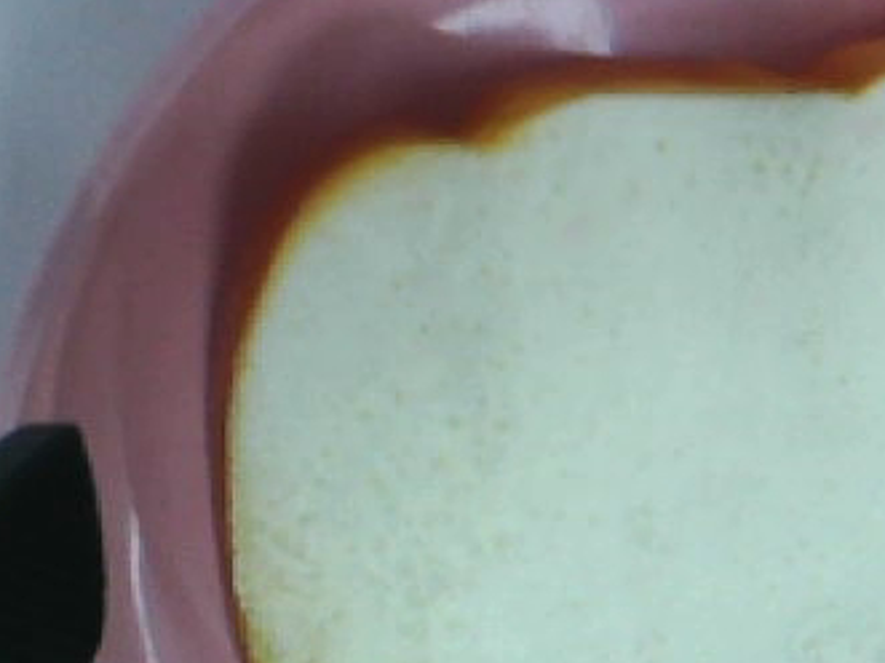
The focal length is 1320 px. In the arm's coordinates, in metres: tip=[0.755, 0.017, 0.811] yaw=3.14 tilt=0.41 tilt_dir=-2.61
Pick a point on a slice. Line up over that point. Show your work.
Slice: pixel (648, 437)
Spot straight below the gripper: (409, 344)
Gap right in the picture ~ 0.034 m
Gap up in the picture ~ -0.017 m
Picture right, in the arm's axes = (cos(yaw), sin(yaw)) = (cos(3.14), sin(3.14)) = (-1.000, 0.002)
Picture up, in the arm's axes = (-sin(yaw), cos(yaw)) = (-0.002, -1.000)
Move = gap right * picture right + gap up * picture up = 0.034 * (-1.000, 0.002) + (-0.017) * (-0.002, -1.000) = (-0.034, 0.017) m
Target = tip + move = (0.755, 0.017) + (-0.034, 0.017) = (0.721, 0.034) m
Distance to move = sqrt((-0.034)**2 + 0.017**2) = 0.038 m
Already lined up (within 0.02 m)? 0.038 >= 0.02, so no
